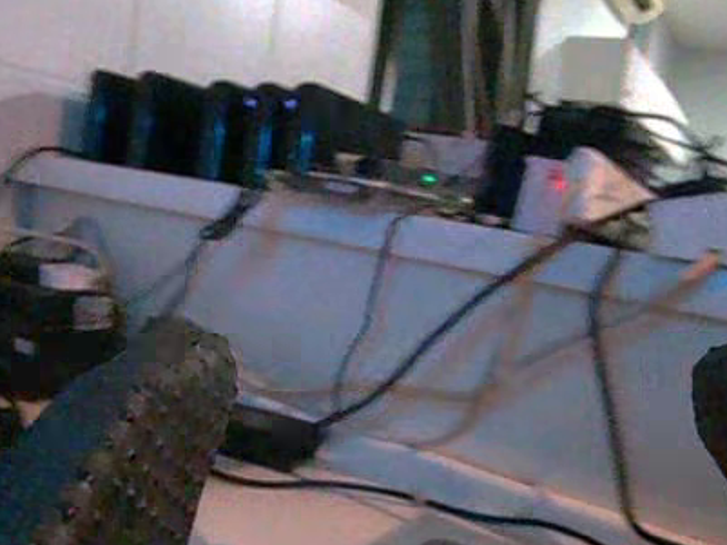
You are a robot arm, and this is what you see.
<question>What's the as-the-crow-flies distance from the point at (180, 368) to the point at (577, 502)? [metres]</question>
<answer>Approximately 0.515 metres.</answer>
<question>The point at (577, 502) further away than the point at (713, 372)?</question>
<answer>Yes.</answer>
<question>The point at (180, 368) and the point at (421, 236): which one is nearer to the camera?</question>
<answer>The point at (180, 368).</answer>
